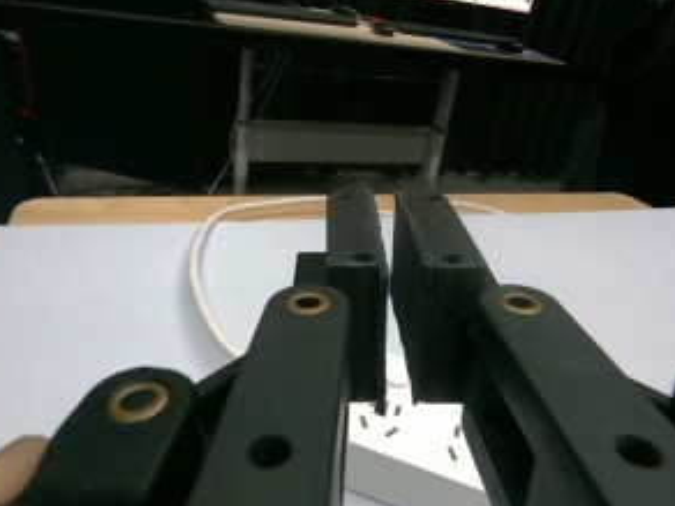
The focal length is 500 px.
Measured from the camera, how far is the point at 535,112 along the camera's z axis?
2523 mm

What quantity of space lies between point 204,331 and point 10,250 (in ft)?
0.58

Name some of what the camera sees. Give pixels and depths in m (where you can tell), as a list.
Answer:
- cord (197,283)
- strip (412,463): 0.222 m

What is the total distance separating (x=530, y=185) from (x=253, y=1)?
5.522ft

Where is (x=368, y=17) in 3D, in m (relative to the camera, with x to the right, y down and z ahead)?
(0.108, -0.807, 1.707)

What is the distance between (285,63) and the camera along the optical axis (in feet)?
6.76

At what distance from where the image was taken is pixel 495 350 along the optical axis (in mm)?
69

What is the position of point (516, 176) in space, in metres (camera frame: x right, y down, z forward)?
(0.960, -0.408, 2.663)

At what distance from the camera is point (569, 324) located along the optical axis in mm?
70

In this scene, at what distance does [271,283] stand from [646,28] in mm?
1571

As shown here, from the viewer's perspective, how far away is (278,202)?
0.53 metres

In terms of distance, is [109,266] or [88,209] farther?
[88,209]

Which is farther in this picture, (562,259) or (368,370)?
(562,259)

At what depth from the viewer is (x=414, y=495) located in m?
0.23

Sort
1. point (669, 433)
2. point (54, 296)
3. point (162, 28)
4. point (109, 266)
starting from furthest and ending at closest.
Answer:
1. point (162, 28)
2. point (109, 266)
3. point (54, 296)
4. point (669, 433)

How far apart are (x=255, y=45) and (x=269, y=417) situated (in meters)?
1.23

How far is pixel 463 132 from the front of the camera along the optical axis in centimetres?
248.8

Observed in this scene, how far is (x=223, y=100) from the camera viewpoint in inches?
72.60
